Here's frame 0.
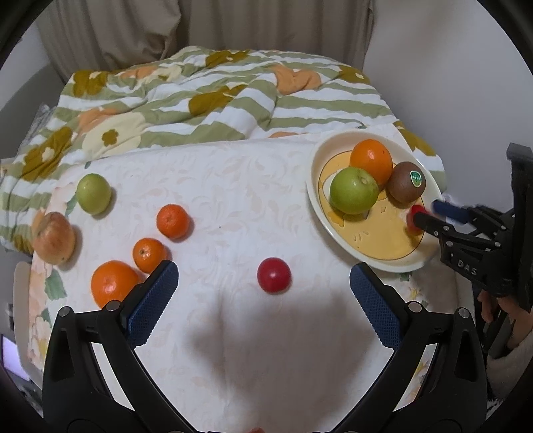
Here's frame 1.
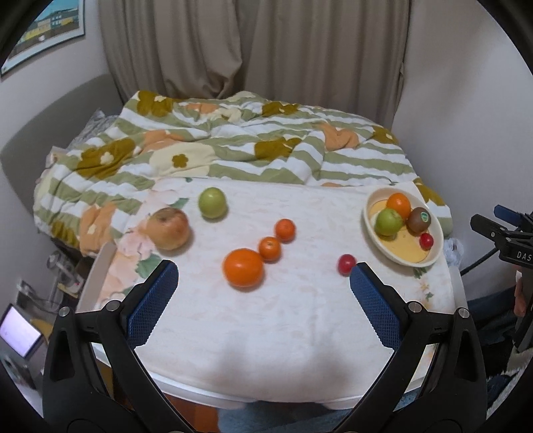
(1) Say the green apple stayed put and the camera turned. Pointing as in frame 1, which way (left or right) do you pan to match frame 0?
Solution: Left
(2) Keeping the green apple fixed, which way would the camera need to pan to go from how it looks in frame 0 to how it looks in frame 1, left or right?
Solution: Right
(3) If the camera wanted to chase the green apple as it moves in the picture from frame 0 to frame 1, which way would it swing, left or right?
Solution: Left
